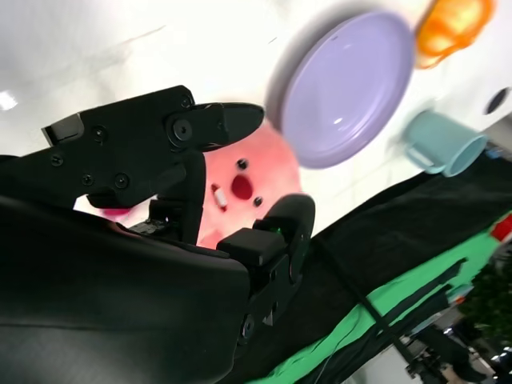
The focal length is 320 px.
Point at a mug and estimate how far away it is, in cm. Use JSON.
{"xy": [444, 145], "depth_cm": 47.5}
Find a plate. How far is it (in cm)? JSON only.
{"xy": [343, 88], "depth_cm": 38.7}
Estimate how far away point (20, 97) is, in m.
0.23
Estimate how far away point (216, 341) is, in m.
0.08
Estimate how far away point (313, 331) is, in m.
0.88
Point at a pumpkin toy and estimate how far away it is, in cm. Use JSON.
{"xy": [451, 25], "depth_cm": 36.2}
